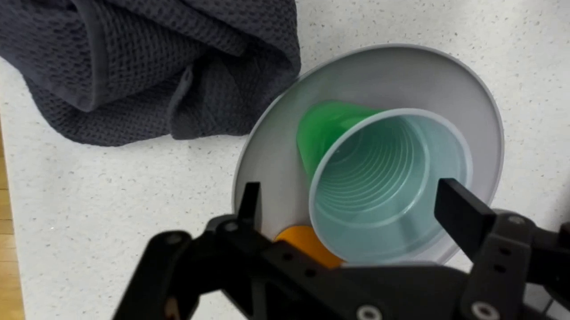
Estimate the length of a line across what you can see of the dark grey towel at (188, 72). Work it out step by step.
Real size ~ 16.3 cm
Edges: (22, 72), (298, 72)
Apparent size = 298 - 22 = 276 px
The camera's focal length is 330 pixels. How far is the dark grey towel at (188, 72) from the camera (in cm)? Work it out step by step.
Distance = focal length * real size / apparent size = 330 * 16.3 / 276 = 19.5 cm
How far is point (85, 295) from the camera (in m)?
0.297
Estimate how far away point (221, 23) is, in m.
0.185
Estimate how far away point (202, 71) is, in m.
0.223
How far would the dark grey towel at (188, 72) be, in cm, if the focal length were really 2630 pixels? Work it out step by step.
Distance = focal length * real size / apparent size = 2630 * 16.3 / 276 = 155.3 cm
